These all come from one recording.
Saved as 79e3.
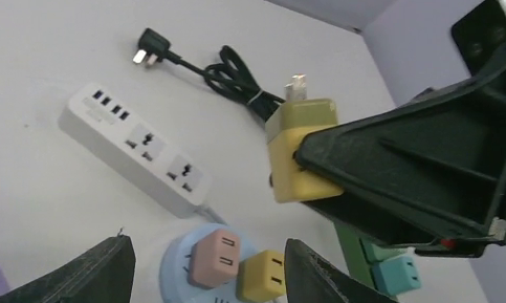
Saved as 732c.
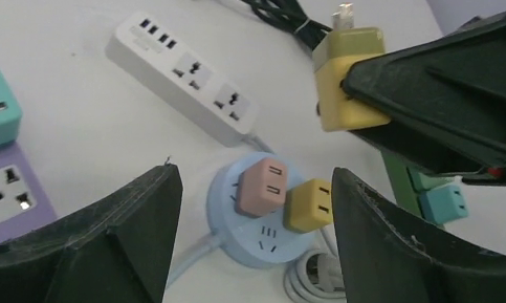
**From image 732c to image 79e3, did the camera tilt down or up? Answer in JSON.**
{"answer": "up"}

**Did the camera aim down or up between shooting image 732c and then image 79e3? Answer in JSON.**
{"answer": "up"}

